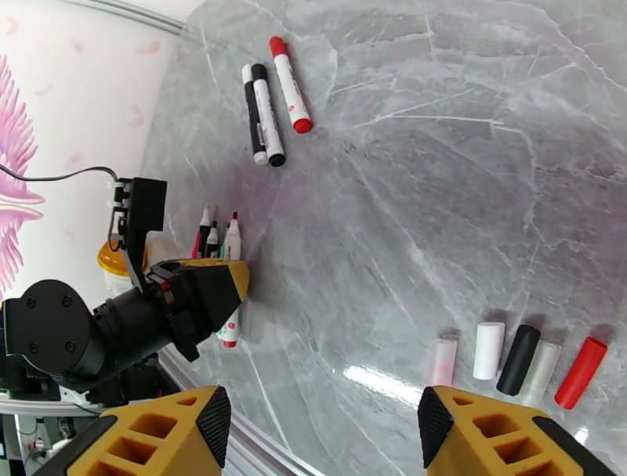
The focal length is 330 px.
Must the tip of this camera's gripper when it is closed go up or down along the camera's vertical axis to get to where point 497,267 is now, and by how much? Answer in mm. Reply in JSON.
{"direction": "up", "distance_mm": 33}

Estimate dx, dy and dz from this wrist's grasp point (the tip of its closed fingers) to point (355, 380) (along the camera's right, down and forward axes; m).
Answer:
(0.022, 0.054, 0.138)

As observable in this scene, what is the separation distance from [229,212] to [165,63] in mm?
606

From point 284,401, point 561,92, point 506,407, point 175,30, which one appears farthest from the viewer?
point 175,30

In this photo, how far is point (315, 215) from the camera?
0.886 feet

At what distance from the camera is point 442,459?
0.07 meters

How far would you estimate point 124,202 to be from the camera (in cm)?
22.6

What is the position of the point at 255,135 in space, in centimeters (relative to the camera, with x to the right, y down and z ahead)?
(-6.8, -10.4, 31.7)

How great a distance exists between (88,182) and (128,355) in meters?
0.59

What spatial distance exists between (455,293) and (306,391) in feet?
0.50

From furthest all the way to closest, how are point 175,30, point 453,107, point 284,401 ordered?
point 175,30
point 284,401
point 453,107

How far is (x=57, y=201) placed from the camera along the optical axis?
556mm

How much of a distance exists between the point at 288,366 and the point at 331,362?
50 mm

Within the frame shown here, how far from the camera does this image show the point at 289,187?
0.965 feet

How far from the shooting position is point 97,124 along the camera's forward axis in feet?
1.95

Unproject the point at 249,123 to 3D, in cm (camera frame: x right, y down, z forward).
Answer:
(-7.6, -12.1, 32.6)

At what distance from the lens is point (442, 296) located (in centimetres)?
19.2

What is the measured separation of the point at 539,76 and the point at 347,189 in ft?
0.54

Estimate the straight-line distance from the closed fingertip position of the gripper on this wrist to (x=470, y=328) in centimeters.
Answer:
12.2

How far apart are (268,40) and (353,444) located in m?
0.44

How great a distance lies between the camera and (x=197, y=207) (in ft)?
1.36

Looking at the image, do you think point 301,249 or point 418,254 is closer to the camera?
point 418,254

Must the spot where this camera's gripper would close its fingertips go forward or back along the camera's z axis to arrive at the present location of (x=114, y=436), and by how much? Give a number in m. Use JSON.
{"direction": "back", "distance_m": 0.038}

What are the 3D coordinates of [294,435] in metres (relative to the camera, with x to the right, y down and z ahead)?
(-0.026, 0.179, 0.264)

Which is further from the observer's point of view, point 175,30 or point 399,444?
point 175,30

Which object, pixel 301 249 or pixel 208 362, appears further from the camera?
pixel 208 362

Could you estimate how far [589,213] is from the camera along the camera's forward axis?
5.25 inches
